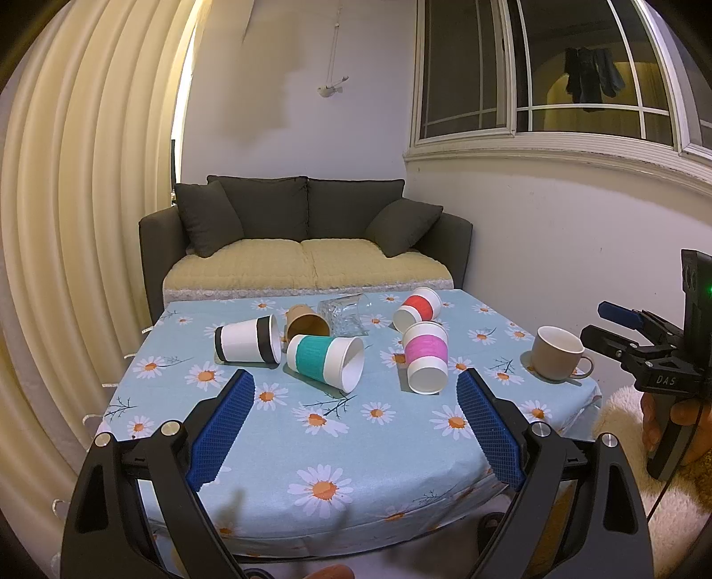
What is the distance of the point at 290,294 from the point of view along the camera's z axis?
0.939 metres

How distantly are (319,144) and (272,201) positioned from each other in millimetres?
473

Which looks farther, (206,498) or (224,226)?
(224,226)

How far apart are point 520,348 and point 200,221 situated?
1140 millimetres

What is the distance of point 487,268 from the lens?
3.437ft

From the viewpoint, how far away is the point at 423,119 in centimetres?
137.0

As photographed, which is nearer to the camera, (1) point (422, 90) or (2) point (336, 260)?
(2) point (336, 260)

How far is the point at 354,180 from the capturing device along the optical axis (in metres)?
1.559

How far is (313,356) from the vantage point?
34.6cm

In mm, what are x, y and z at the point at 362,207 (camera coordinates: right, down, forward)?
(26, -487, 1422)

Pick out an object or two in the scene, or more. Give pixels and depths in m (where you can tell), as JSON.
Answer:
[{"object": "clear glass", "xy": [343, 314]}, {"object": "dark sofa", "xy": [305, 235], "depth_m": 1.424}, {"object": "flowered table", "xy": [356, 446], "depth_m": 0.272}, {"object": "beige mug", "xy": [559, 352], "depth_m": 0.352}, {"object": "fluffy rug", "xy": [668, 512]}]

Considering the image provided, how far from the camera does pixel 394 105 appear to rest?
142.2 centimetres

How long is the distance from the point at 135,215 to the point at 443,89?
5.534ft

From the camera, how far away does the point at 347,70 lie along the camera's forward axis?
1.256 meters

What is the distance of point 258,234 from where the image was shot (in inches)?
51.14

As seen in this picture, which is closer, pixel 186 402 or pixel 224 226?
pixel 186 402

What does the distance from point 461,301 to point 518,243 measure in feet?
1.362

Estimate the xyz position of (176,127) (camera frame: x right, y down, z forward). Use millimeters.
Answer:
(-1116, -1049, 1164)
